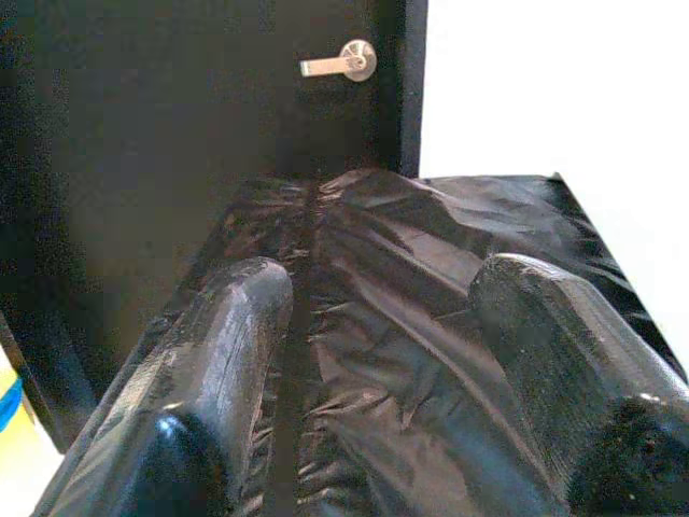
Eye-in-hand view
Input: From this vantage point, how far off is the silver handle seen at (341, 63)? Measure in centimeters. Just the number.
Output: 74.4
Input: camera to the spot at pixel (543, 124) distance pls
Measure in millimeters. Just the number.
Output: 698
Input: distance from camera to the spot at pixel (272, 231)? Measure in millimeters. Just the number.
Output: 473
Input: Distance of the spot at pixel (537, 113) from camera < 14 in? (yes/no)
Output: no
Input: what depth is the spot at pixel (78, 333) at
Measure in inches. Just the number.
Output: 38.3
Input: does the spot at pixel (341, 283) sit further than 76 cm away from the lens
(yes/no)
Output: no
